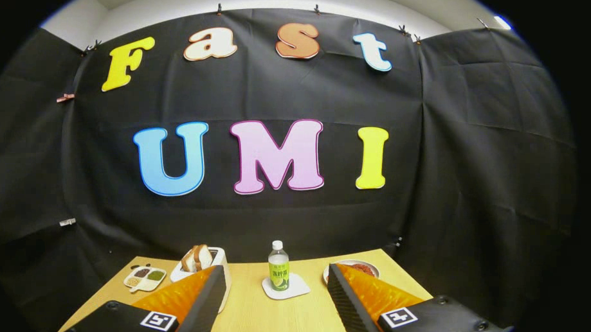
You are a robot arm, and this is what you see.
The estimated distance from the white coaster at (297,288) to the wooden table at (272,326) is 0.18 meters.
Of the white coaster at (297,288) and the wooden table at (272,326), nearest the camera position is the wooden table.
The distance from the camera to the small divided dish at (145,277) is 0.54 meters.
